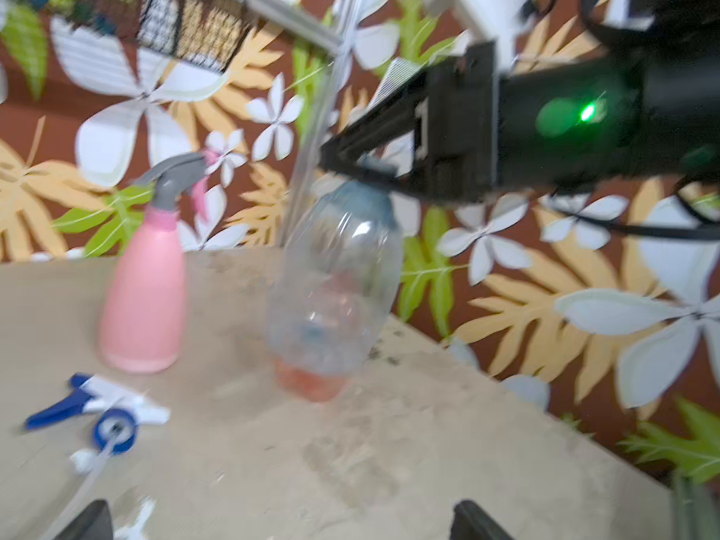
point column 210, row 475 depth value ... 0.30 metres.
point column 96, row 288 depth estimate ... 0.46 metres.
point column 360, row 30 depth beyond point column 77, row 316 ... 0.41 metres.
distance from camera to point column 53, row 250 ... 0.51 metres.
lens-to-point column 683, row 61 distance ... 0.20 metres.
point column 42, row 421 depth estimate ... 0.26 metres.
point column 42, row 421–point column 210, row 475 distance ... 0.13 metres.
